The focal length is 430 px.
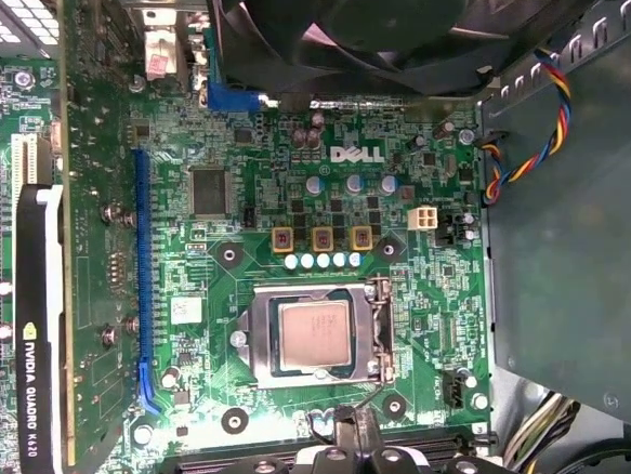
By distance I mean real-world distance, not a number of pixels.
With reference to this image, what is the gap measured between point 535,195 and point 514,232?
2.2cm

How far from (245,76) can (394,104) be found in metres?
0.10

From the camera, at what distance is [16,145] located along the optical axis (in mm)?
172

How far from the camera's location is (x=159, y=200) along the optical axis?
0.636 ft

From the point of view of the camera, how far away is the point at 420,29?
115 millimetres

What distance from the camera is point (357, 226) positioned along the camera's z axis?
19.9 centimetres

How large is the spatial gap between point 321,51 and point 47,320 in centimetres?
12.0

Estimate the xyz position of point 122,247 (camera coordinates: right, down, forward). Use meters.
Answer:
(-0.072, 0.004, 0.161)

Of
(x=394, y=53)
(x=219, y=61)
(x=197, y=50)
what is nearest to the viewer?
(x=219, y=61)

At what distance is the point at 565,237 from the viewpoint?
16.8 centimetres

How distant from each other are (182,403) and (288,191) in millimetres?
106

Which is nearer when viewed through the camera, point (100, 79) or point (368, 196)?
point (100, 79)

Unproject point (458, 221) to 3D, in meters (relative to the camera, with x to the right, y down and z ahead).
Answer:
(0.069, -0.008, 0.205)

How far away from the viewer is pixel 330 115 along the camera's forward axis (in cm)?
20.7

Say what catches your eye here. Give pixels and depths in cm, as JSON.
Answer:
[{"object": "green motherboard", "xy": [251, 142], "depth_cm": 20.1}, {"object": "cpu", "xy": [316, 336], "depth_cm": 19.3}, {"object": "graphics card", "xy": [41, 336], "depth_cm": 11.9}, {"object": "black fan", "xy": [343, 22], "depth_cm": 10.9}]

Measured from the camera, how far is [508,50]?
134mm

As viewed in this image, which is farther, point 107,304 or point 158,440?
point 158,440

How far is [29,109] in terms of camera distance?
0.19 metres
